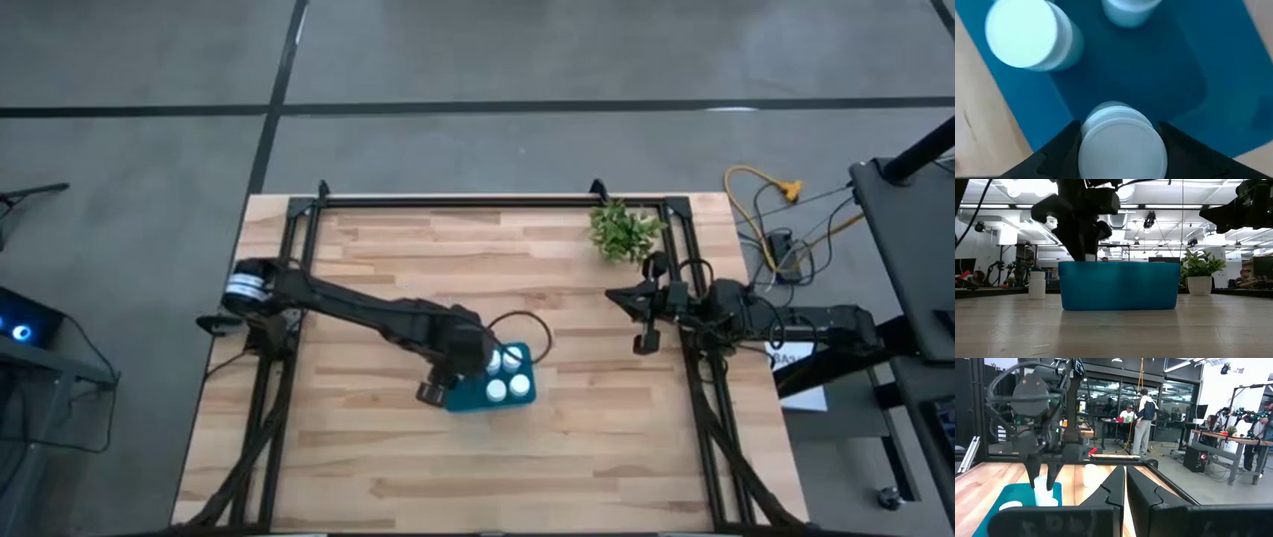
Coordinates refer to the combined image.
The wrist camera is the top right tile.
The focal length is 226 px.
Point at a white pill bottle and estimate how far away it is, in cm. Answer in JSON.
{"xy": [1122, 154], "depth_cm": 8.6}
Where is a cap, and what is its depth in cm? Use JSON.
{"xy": [1122, 138], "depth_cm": 8.6}
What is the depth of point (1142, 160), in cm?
8.7
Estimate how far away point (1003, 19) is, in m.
0.107
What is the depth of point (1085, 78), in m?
0.178
